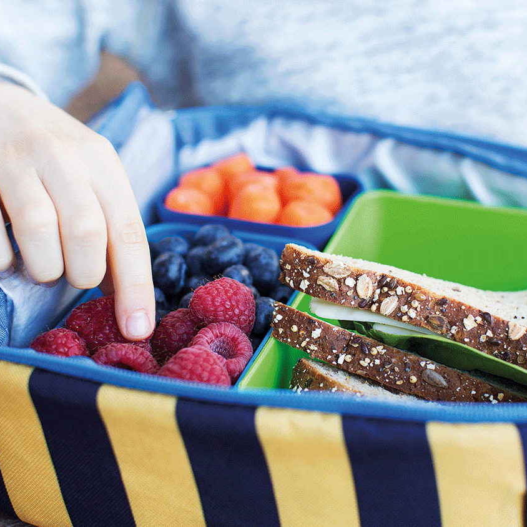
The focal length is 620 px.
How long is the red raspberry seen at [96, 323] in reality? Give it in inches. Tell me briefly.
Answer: That's around 0.9 inches.
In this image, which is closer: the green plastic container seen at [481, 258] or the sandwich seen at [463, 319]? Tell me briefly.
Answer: The sandwich is closest.
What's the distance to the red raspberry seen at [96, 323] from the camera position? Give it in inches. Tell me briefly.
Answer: 6.6 inches from the camera.
